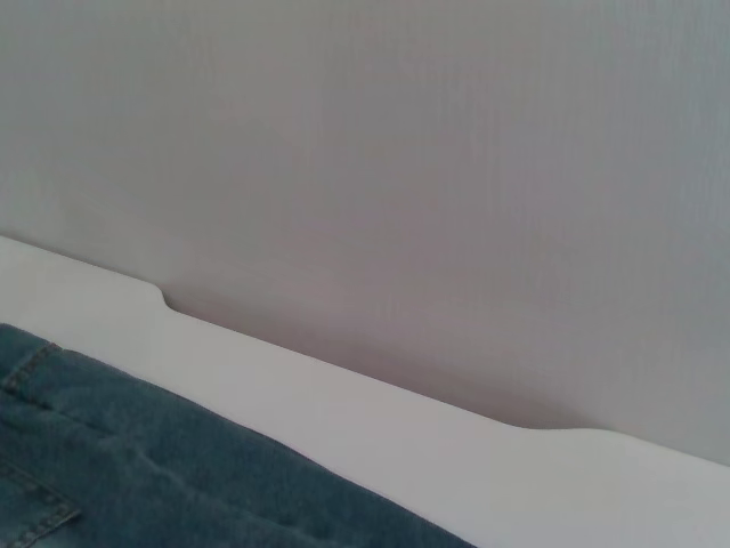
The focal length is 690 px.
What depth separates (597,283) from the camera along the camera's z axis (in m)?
0.38

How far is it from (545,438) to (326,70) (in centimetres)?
25.1

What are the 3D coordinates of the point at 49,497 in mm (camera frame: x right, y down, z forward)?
(-174, 119, 375)

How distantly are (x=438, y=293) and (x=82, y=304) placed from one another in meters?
0.32

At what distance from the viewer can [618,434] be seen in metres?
0.41

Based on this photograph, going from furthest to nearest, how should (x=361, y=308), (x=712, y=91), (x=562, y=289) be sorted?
(x=361, y=308) → (x=562, y=289) → (x=712, y=91)

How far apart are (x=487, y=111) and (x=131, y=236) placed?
0.35 meters

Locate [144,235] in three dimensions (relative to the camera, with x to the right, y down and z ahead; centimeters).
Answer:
(-19.0, -3.3, 57.6)

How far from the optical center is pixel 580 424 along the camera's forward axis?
424 millimetres

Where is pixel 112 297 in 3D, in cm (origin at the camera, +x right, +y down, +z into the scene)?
(-22.3, 1.9, 59.4)

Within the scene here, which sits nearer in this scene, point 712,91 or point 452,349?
point 712,91

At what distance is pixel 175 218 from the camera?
54.4 centimetres

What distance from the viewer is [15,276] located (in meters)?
0.64

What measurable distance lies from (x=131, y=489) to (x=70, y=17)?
0.34m

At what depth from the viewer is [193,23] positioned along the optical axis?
1.448ft

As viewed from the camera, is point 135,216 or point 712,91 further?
point 135,216

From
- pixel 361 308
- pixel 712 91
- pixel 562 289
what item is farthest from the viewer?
pixel 361 308

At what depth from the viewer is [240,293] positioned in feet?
1.79

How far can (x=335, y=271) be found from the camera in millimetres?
476

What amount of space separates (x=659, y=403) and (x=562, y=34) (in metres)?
0.21

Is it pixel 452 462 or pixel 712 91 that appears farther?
pixel 452 462

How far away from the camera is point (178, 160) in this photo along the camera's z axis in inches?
20.07

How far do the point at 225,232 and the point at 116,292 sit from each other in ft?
0.47
